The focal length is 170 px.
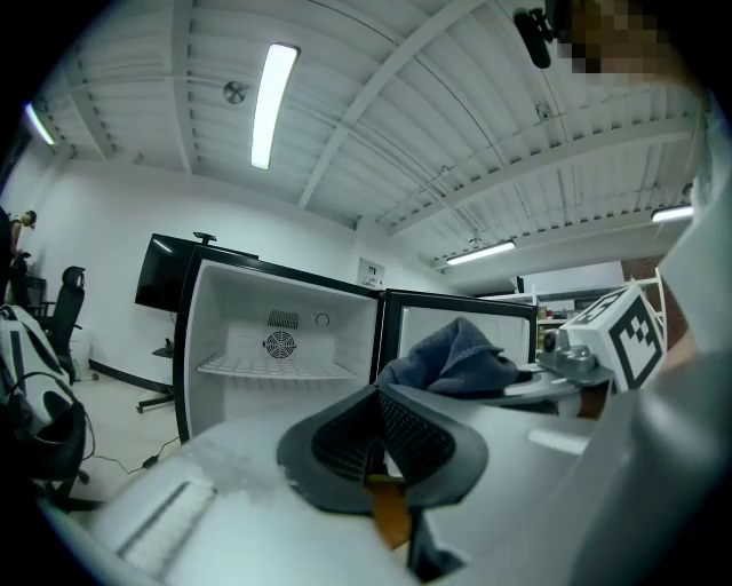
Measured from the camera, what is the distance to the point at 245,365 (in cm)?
33.7

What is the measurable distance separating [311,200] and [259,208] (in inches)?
30.47

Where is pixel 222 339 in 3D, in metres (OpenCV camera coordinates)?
(-0.409, 0.112, 0.377)

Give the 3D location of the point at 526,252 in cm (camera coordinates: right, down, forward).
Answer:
(278.7, -83.4, 247.0)

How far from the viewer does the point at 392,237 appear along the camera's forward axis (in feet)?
9.575

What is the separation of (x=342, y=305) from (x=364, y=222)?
252.6 cm

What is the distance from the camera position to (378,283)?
272.1 cm

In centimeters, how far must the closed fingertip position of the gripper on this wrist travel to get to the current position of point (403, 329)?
26.7

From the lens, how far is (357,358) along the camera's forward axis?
0.430 metres

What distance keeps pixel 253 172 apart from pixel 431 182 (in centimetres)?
229.8

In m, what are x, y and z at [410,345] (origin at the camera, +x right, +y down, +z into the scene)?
(0.081, 0.102, 0.365)

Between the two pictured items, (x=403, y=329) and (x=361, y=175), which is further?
(x=361, y=175)

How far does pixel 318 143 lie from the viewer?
140.5 cm

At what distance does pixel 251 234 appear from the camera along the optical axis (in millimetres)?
1873

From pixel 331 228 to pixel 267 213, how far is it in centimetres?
94.8

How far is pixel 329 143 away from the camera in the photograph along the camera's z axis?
4.255 ft

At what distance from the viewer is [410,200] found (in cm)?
219.4

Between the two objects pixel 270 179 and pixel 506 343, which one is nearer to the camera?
pixel 506 343

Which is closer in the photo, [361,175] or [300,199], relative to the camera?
[361,175]

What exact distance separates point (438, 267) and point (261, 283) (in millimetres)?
3722

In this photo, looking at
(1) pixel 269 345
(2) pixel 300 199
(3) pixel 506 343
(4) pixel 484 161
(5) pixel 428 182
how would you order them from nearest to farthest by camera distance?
(3) pixel 506 343
(1) pixel 269 345
(4) pixel 484 161
(5) pixel 428 182
(2) pixel 300 199

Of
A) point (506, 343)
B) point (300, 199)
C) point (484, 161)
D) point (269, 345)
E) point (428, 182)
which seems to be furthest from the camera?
point (300, 199)

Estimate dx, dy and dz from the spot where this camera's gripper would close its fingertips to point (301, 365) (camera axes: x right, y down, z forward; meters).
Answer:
(-0.211, 0.139, 0.343)

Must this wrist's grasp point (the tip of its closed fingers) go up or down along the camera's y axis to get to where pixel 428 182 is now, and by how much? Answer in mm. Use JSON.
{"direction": "up", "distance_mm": 1447}

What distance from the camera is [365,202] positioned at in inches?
91.51

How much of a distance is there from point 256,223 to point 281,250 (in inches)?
19.68

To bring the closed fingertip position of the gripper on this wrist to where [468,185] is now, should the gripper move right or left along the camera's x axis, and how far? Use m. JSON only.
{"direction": "right", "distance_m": 1.127}
